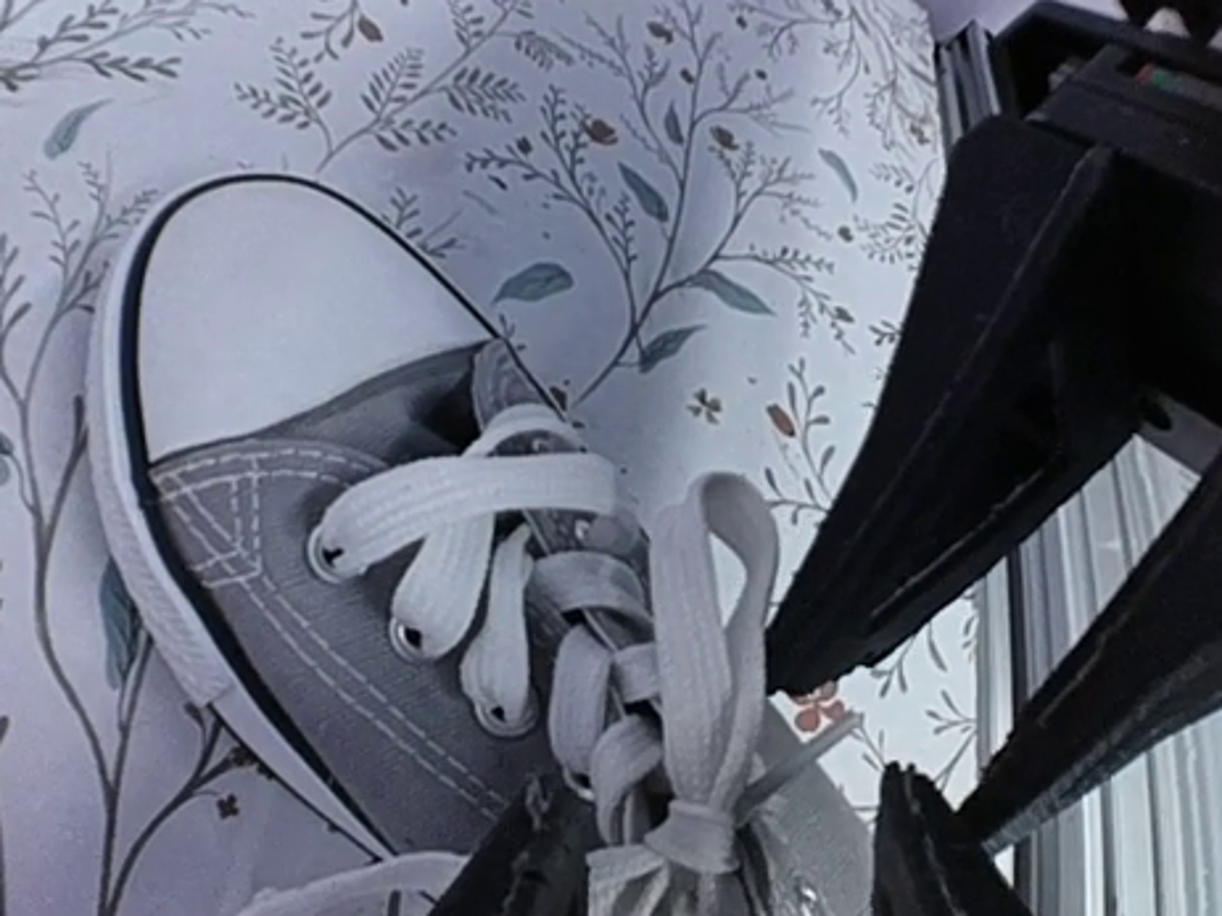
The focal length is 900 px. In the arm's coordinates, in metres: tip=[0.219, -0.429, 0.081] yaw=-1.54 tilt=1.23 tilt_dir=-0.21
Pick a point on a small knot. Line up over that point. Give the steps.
Small knot: at (698, 832)
Where the gripper would land: (717, 817)
Error right in the image: about -0.002 m
Error up in the image: about -0.002 m
Image right, in the arm's axes = (cos(yaw), sin(yaw)) = (cos(-1.54), sin(-1.54)) = (0.031, -1.000)
Image up, in the arm's axes = (-sin(yaw), cos(yaw)) = (1.000, 0.031)
Move = error right * image right + error up * image up = -0.002 * (0.031, -1.000) + (-0.002) * (1.000, 0.031) = (-0.002, 0.002) m
Goal = tip + move = (0.219, -0.429) + (-0.002, 0.002) = (0.217, -0.427) m
Distance to move = sqrt((-0.002)^2 + 0.002^2) = 0.003 m
Already lined up (within 0.02 m)? 0.003 < 0.02, so yes
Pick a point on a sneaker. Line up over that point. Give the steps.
Sneaker: at (381, 560)
Where the gripper would land: (717, 817)
Error right in the image: about -0.039 m
Error up in the image: about 0.033 m
Image right, in the arm's axes = (cos(yaw), sin(yaw)) = (cos(-1.54), sin(-1.54)) = (0.031, -1.000)
Image up, in the arm's axes = (-sin(yaw), cos(yaw)) = (1.000, 0.031)
Move = error right * image right + error up * image up = -0.039 * (0.031, -1.000) + 0.033 * (1.000, 0.031) = (0.032, 0.040) m
Goal = tip + move = (0.219, -0.429) + (0.032, 0.040) = (0.251, -0.389) m
Distance to move = sqrt(0.032^2 + 0.040^2) = 0.051 m
Already lined up (within 0.02 m)? 0.051 >= 0.02, so no
